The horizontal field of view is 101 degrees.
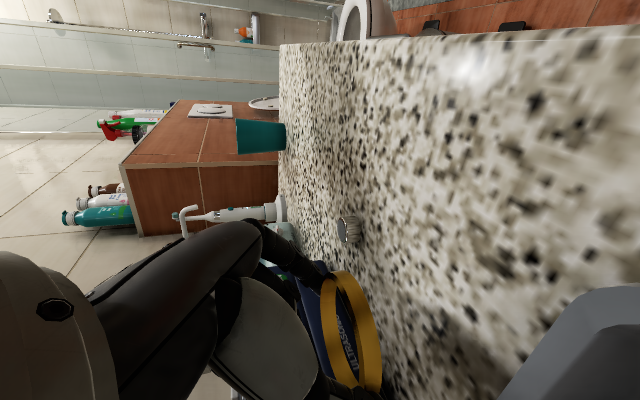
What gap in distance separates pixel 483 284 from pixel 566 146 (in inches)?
2.50

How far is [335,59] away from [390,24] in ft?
3.441

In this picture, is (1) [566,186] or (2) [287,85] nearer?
(1) [566,186]

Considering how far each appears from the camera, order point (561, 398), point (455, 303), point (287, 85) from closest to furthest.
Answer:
point (561, 398)
point (455, 303)
point (287, 85)

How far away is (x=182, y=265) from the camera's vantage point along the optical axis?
68mm

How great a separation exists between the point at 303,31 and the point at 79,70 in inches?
59.79

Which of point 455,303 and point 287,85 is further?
point 287,85

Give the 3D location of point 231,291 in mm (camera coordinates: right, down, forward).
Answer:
(-24, 25, 72)

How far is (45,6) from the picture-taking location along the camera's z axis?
1.645m

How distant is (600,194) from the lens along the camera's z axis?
7.7 cm

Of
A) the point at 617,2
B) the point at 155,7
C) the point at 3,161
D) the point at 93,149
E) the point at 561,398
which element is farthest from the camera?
the point at 155,7

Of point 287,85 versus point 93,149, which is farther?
point 93,149

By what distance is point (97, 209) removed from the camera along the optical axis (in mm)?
694

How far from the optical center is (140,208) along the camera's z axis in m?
0.673

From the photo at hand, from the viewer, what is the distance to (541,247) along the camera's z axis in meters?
0.093

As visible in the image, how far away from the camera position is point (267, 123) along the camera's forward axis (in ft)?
1.731

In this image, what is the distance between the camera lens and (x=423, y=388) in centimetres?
16.3

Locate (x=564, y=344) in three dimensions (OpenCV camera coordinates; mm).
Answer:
(57, 34, 62)

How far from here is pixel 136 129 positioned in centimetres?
101.1

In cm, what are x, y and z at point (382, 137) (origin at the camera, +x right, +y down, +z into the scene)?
(4.4, -4.4, 18.8)

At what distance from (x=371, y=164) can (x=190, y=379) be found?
17.8 cm

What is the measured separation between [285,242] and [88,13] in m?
2.485

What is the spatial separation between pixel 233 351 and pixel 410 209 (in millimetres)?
128
